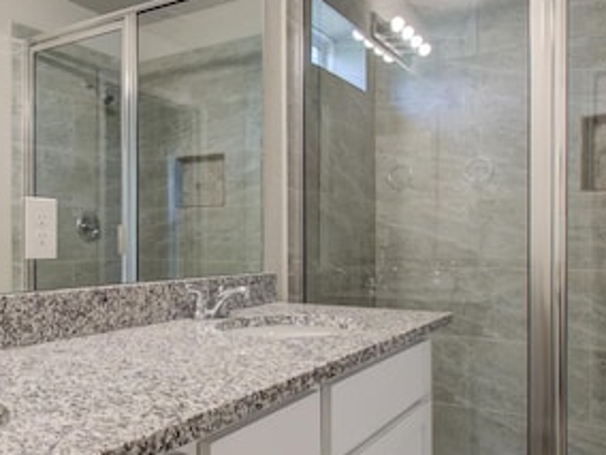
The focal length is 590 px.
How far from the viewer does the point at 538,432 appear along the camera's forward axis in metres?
1.90

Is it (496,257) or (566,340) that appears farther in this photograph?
(496,257)

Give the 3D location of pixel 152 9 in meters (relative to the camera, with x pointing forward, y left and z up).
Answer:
(1.51, 0.40, 0.57)

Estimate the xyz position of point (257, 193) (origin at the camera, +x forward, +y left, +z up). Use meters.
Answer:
(2.00, 0.17, 0.12)

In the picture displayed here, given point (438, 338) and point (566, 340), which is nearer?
point (566, 340)

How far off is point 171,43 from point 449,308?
5.35ft

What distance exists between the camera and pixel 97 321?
1258 mm

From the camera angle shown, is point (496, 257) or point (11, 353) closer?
point (11, 353)

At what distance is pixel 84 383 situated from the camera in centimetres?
79

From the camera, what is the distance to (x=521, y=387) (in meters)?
2.47

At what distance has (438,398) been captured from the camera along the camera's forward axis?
2.64m

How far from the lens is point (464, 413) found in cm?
260

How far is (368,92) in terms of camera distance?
8.56 feet

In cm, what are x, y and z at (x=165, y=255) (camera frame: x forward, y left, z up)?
(158, 38, -7)

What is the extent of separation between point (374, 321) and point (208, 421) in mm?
943

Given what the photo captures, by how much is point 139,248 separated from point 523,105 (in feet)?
5.31

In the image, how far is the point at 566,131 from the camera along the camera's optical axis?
1.91 m

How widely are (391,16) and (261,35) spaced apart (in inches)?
31.1

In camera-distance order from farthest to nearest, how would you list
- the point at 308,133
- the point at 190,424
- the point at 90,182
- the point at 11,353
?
the point at 308,133
the point at 90,182
the point at 11,353
the point at 190,424

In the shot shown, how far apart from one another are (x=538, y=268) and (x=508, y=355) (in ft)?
2.52

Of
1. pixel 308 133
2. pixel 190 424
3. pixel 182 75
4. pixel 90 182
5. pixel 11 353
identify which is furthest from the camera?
pixel 308 133

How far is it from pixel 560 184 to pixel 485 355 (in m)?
0.95

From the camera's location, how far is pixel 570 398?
226 centimetres
